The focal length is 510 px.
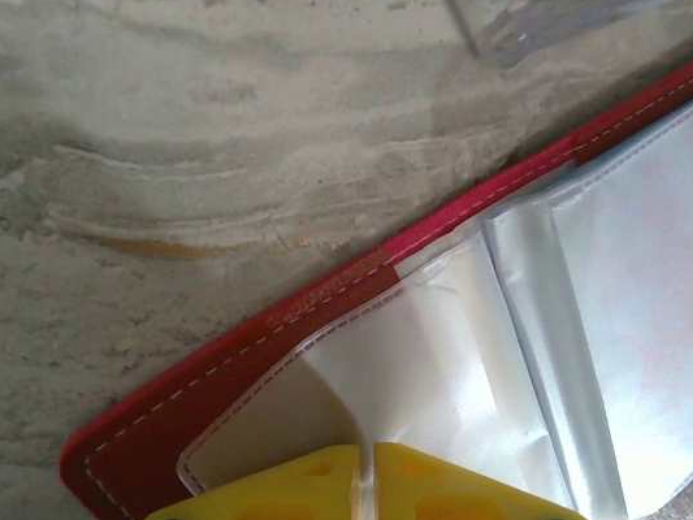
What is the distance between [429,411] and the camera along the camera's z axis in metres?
0.10

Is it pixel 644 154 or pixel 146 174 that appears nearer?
pixel 146 174

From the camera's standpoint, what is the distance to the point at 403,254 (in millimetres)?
89

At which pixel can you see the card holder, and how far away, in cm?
[261, 343], 8.2 cm

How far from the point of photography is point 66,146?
0.07 metres

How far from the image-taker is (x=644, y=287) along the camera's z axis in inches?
4.13

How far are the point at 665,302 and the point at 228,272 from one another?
0.306 feet

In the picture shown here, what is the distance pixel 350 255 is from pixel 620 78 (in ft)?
0.22

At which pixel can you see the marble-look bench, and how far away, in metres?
(196, 161), 0.073 metres

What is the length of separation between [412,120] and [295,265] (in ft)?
0.10

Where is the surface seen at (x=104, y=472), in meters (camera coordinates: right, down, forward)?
(-0.036, 0.032, 0.076)

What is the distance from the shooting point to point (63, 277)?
69 millimetres

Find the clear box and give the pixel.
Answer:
(559, 5)

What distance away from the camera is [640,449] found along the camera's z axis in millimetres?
118

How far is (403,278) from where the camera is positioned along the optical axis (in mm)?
90

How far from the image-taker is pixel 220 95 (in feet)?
0.24

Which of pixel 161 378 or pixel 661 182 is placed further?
pixel 661 182

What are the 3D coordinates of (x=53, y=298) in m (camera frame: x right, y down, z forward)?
(-0.040, 0.005, 0.069)

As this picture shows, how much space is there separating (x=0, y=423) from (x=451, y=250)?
0.07 metres
